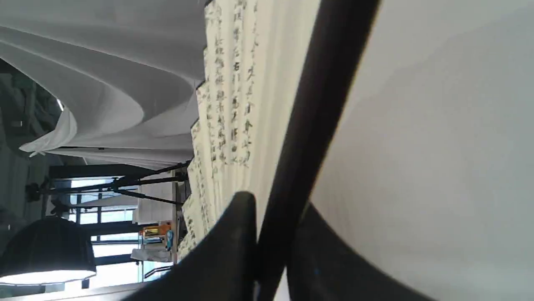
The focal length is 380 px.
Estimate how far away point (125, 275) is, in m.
4.469
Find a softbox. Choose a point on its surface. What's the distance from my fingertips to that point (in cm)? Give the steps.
Where the fingertips would meet: pixel (272, 223), depth ≈ 12.1 cm
Softbox: pixel (46, 255), depth ≈ 328.6 cm
Forward = object depth - fingertip depth = 328.6 - 12.1 = 316.5 cm
Right of the fingertips ≈ -193.5 cm
Down from the fingertips ≈ 104.7 cm
Total distance = √(forward² + right² + down²) = √(316.5² + (-193.5)² + 104.7²) = 385.5 cm
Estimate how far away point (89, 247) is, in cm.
341.7
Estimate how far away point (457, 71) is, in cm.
23.2
